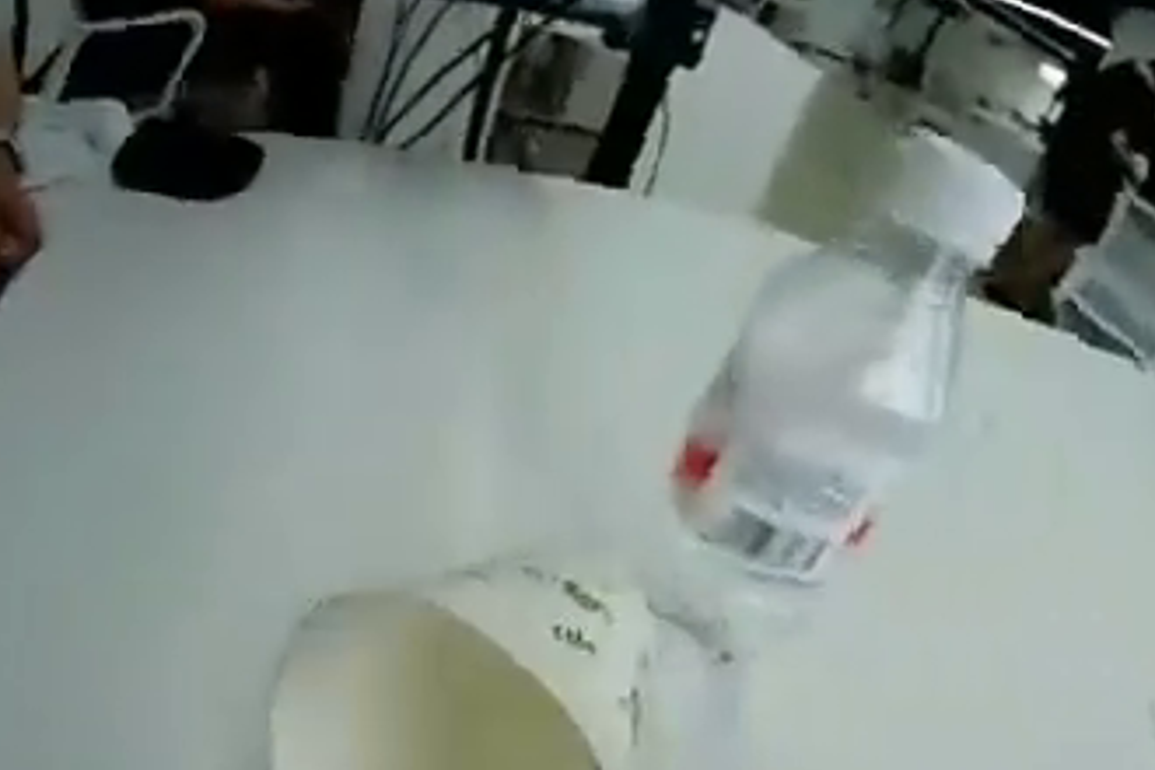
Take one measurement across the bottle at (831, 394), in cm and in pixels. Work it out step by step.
True size ≈ 5.3 cm
Edge pixels: (736, 342), (922, 445)
Size in the image = √((922 − 736)² + (445 − 342)²) = 213 px
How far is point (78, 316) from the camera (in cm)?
26.0
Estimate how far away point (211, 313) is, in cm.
28.9
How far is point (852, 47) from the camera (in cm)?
453.4
